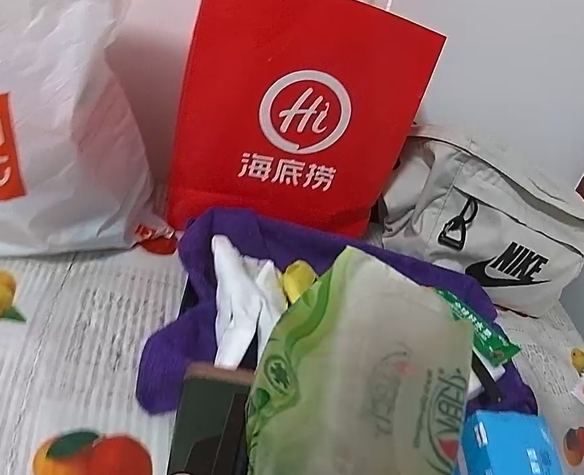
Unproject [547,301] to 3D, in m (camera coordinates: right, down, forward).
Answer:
(0.371, 0.078, 0.500)

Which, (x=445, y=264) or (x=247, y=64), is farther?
(x=445, y=264)

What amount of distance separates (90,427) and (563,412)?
498 millimetres

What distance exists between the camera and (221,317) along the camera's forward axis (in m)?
0.291

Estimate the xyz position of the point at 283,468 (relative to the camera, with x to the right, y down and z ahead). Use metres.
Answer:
(-0.001, 0.040, 0.062)

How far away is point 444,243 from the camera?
0.447 metres

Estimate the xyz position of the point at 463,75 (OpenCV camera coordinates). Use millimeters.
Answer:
(233, -231, 494)

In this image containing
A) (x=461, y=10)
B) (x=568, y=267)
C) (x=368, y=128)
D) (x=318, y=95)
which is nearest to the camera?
(x=318, y=95)

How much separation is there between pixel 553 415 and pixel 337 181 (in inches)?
14.42

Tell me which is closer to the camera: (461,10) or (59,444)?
(59,444)

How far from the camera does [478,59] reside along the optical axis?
481mm

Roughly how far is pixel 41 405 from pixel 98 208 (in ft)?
0.562

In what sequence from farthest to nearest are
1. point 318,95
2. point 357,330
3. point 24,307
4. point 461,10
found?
1. point 461,10
2. point 318,95
3. point 24,307
4. point 357,330

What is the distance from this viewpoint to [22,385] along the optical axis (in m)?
0.234

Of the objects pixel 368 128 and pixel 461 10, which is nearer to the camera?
pixel 368 128

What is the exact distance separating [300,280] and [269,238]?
0.101m

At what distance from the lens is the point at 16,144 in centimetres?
23.7

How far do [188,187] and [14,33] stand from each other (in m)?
0.236

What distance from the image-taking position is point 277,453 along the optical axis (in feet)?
0.215

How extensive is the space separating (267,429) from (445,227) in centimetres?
41.9

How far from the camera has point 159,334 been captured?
25.8cm

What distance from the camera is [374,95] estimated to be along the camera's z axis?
14.46 inches

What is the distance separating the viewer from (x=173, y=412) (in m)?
0.261
